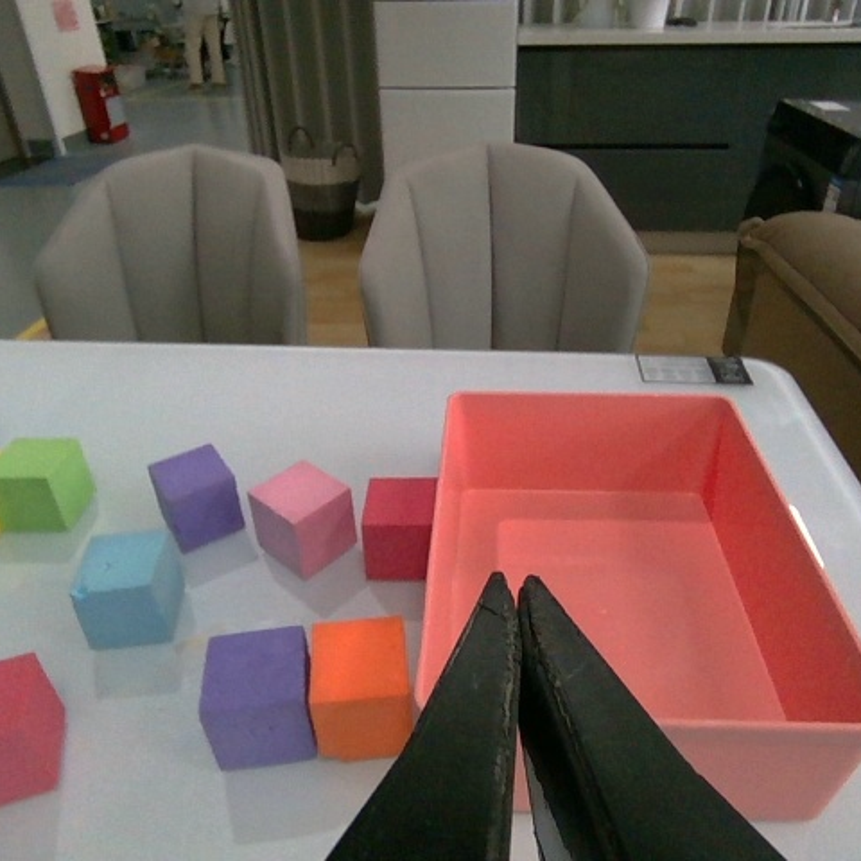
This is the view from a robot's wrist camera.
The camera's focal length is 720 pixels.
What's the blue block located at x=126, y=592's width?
It measures about 8.0 centimeters.

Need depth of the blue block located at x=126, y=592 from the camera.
That's 49.4 centimeters.

